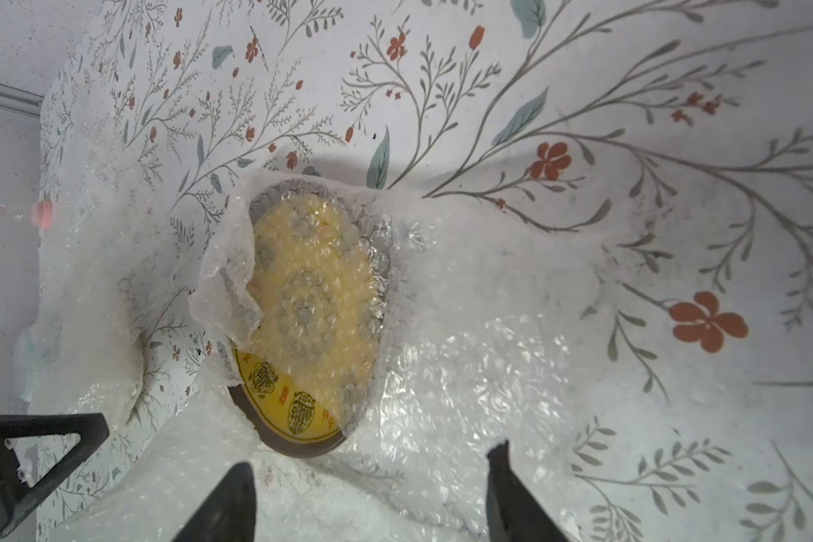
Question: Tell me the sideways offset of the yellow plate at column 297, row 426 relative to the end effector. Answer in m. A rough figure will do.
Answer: 0.05 meters to the left

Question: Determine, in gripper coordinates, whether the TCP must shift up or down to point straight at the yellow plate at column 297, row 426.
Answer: down

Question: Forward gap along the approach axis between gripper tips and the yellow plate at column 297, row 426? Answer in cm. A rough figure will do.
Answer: about 11 centimeters

